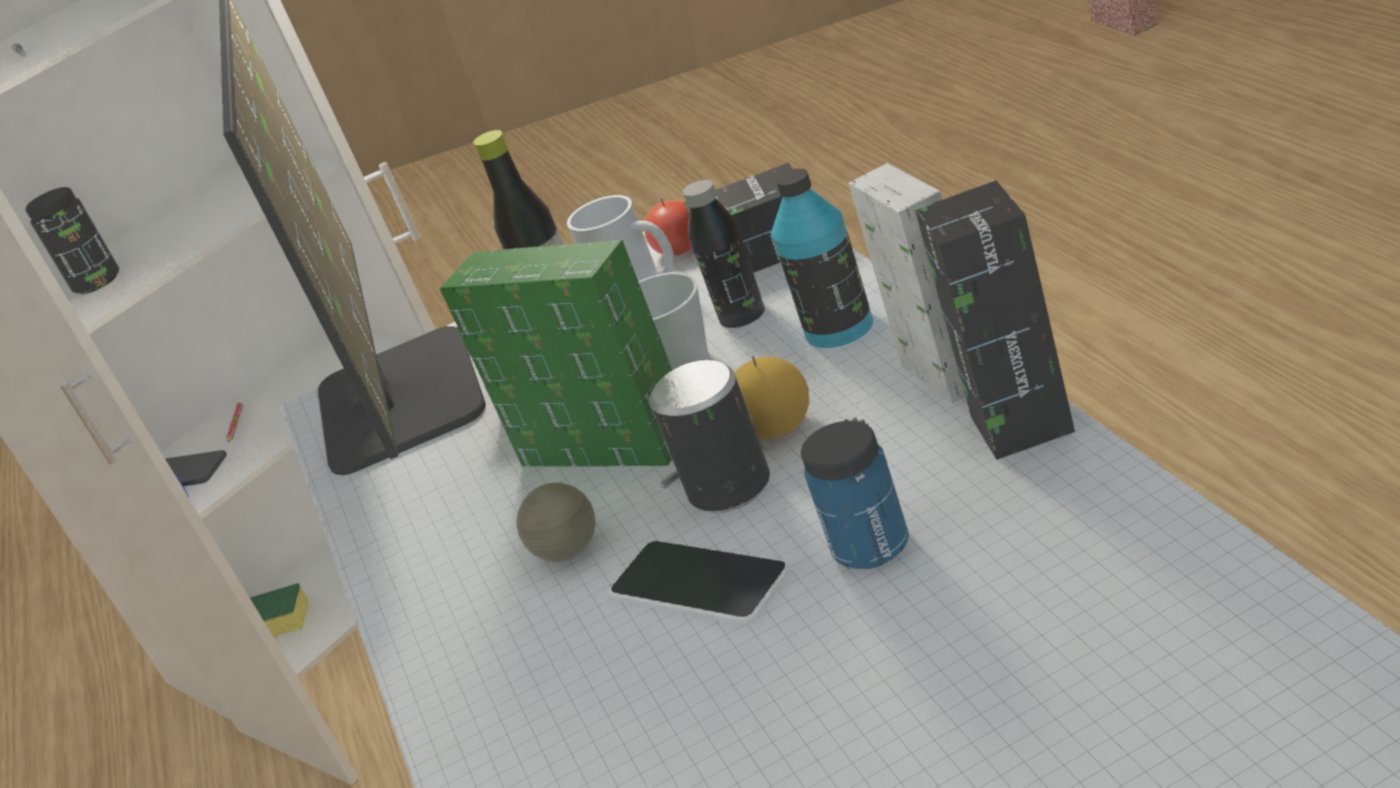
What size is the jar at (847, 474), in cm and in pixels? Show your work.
True size ≈ 11.3 cm
Edges: (831, 424), (878, 566)
Size in the image = √((878 − 831)² + (566 − 424)²) = 150 px
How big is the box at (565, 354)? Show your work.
True size ≈ 21.1 cm
Edges: (525, 248), (608, 465)
Size in the image = √((608 − 525)² + (465 − 248)²) = 232 px
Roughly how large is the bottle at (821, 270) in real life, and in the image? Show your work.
True size ≈ 17.4 cm
Edges: (789, 170), (845, 344)
Size in the image = √((845 − 789)² + (344 − 170)²) = 183 px
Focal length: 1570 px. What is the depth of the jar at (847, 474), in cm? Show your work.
Depth = focal length × true size / size in the image = 1570 × 11.3 / 150 = 118.3 cm
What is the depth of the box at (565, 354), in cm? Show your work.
Depth = focal length × true size / size in the image = 1570 × 21.1 / 232 = 142.8 cm
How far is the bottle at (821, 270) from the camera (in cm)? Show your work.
Depth = focal length × true size / size in the image = 1570 × 17.4 / 183 = 149.3 cm
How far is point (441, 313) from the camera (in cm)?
330.6
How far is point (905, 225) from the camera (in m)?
1.255
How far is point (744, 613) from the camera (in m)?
1.189
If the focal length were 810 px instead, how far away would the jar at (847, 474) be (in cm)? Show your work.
Depth = focal length × true size / size in the image = 810 × 11.3 / 150 = 61.0 cm
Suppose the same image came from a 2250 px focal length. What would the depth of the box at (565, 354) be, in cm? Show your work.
Depth = focal length × true size / size in the image = 2250 × 21.1 / 232 = 204.6 cm
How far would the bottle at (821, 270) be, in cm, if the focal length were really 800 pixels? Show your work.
Depth = focal length × true size / size in the image = 800 × 17.4 / 183 = 76.1 cm
